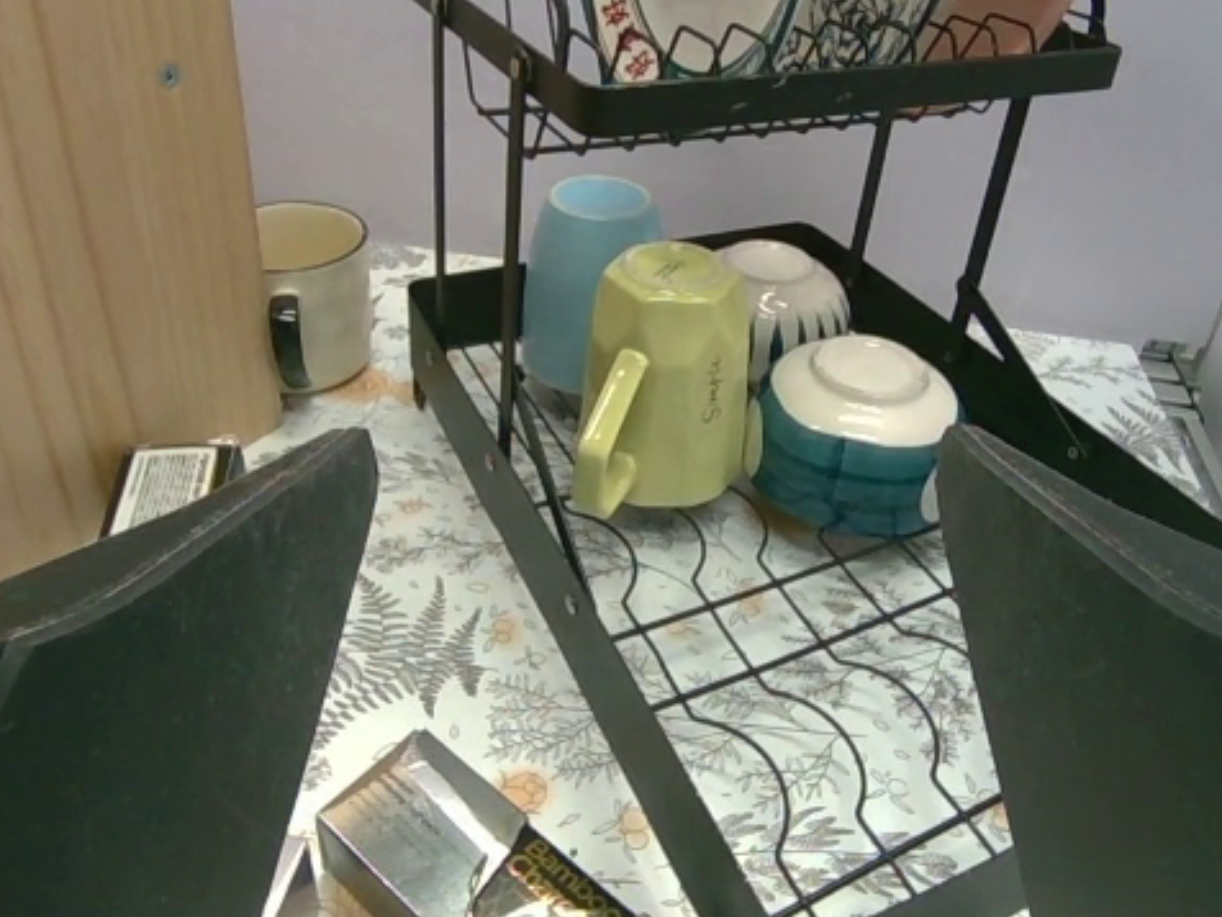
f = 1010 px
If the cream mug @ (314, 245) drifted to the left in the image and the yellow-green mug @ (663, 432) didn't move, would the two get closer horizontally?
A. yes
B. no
B
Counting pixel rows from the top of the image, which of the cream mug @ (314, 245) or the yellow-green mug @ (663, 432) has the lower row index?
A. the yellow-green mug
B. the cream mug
B
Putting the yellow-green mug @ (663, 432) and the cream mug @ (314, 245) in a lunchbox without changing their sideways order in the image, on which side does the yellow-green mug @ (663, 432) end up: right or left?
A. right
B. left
A
